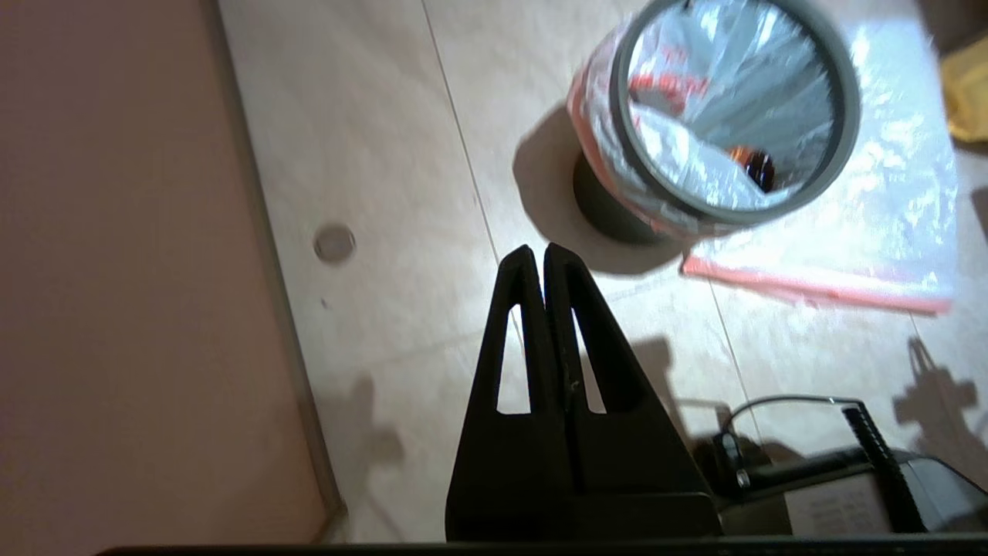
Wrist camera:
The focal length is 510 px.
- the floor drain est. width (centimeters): 5.8
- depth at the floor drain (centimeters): 73.2
